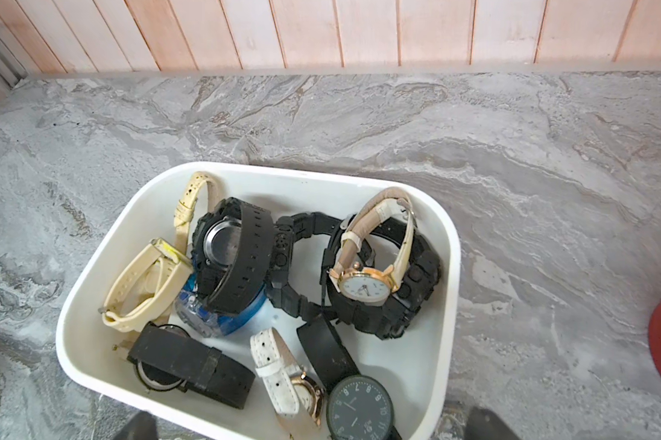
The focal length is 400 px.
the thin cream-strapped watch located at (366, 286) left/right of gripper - Right.
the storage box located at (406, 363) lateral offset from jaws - Right: 5.6 cm.
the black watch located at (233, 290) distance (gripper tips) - 16.6 cm.
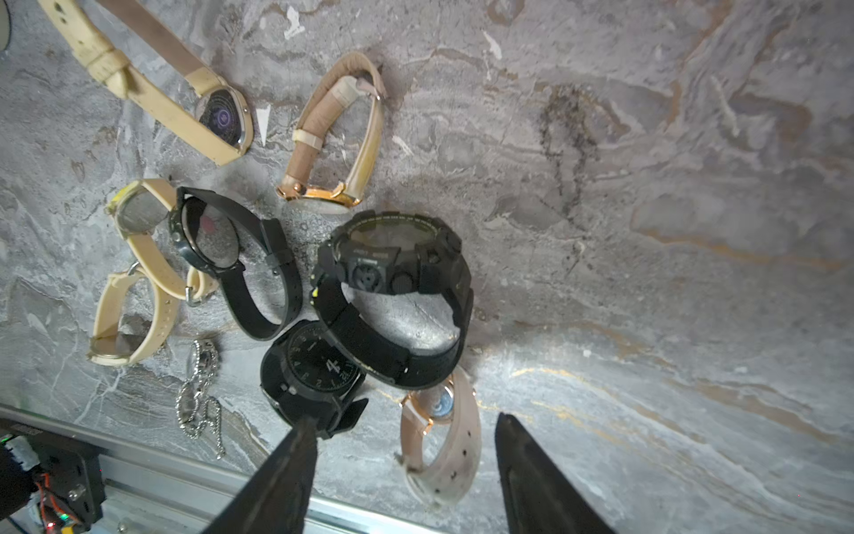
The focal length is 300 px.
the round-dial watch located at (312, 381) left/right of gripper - Left.
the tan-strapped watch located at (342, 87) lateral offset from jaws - Left: 3.4 cm.
